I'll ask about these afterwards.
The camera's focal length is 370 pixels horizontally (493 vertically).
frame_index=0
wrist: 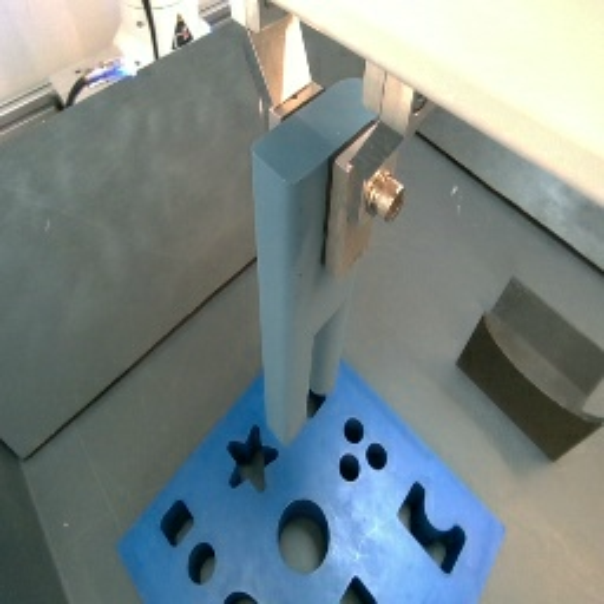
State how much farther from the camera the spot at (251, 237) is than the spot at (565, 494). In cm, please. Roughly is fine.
12 cm
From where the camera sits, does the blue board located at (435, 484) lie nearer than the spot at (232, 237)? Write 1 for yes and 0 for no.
1
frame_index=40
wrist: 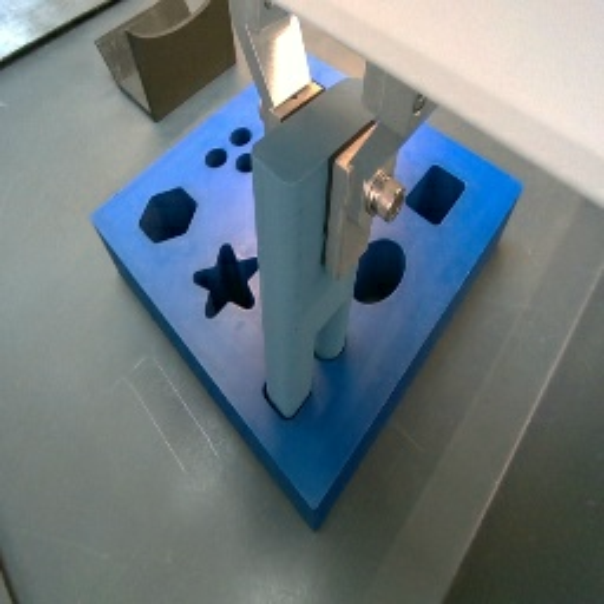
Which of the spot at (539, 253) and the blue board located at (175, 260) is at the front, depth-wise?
the blue board located at (175, 260)
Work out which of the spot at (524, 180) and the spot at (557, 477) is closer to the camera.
the spot at (557, 477)
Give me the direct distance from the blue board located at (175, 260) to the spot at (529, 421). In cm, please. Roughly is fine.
25 cm
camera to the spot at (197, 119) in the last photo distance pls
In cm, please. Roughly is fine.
40 cm
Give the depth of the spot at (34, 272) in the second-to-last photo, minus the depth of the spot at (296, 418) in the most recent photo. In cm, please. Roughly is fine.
16 cm
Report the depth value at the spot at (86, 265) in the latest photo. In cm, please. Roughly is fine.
32 cm
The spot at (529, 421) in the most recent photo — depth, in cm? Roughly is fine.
24 cm
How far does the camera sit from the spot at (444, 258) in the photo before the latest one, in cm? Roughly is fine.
50 cm
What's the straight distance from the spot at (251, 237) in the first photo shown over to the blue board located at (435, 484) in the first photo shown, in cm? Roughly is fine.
31 cm
